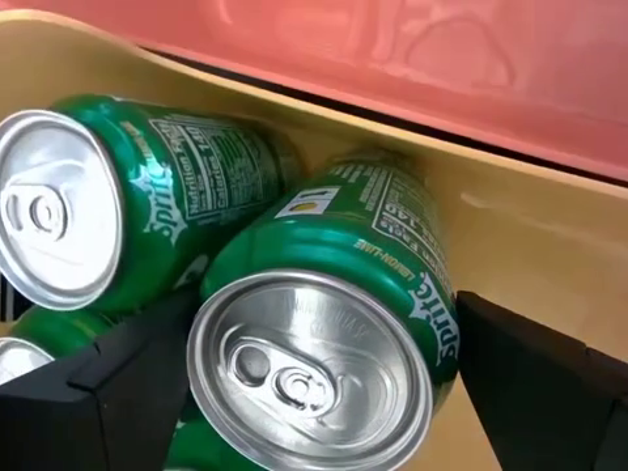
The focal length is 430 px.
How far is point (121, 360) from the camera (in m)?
0.068
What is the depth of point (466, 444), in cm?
20.3
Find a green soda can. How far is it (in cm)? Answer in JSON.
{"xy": [123, 182], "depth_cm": 10.4}
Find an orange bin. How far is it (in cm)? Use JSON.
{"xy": [572, 249], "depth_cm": 17.1}
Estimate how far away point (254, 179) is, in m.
0.147
